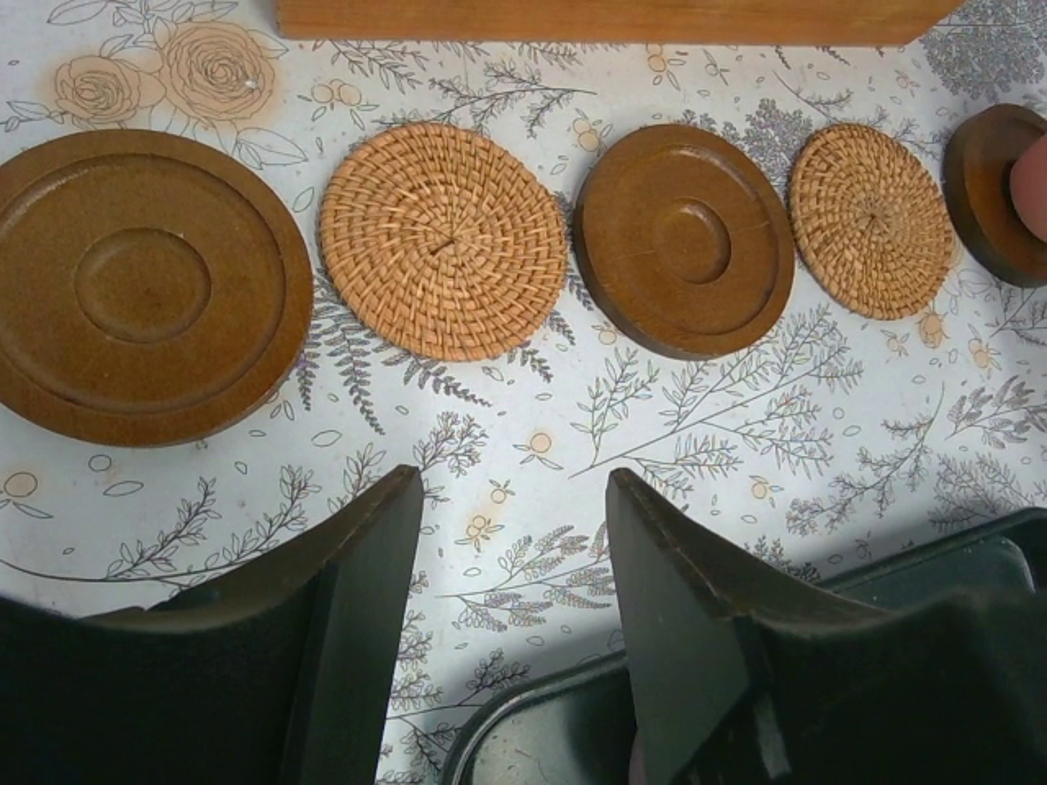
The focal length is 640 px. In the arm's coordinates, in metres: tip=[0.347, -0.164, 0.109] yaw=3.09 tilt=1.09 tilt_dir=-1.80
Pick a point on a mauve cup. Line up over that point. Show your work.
Mauve cup: at (1023, 180)
Where the gripper would land: (429, 496)
Error right in the picture ≈ 0.311 m
Error up in the picture ≈ 0.173 m
Picture right, in the arm's axes = (cos(yaw), sin(yaw)) = (cos(3.09), sin(3.09)) = (-0.999, 0.052)
Picture up, in the arm's axes = (-sin(yaw), cos(yaw)) = (-0.052, -0.999)
Move = error right × picture right + error up × picture up = 0.311 × (-0.999, 0.052) + 0.173 × (-0.052, -0.999) = (-0.320, -0.157) m
Goal = tip + move = (0.347, -0.164) + (-0.320, -0.157) = (0.027, -0.321) m
Distance to move = √((-0.320)² + (-0.157)²) = 0.356 m
Lined up to begin with (within 0.02 m)? 0.356 ≥ 0.02, so no
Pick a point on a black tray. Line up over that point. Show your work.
Black tray: at (561, 728)
Where the gripper would land: (429, 496)
Error right in the picture ≈ 0.054 m
Error up in the picture ≈ -0.086 m
Picture right, in the arm's axes = (cos(yaw), sin(yaw)) = (cos(3.09), sin(3.09)) = (-0.999, 0.052)
Picture up, in the arm's axes = (-sin(yaw), cos(yaw)) = (-0.052, -0.999)
Move = error right × picture right + error up × picture up = 0.054 × (-0.999, 0.052) + (-0.086) × (-0.052, -0.999) = (-0.049, 0.089) m
Goal = tip + move = (0.347, -0.164) + (-0.049, 0.089) = (0.298, -0.075) m
Distance to move = √((-0.049)² + 0.089²) = 0.102 m
Lined up to begin with (within 0.02 m)? 0.102 ≥ 0.02, so no
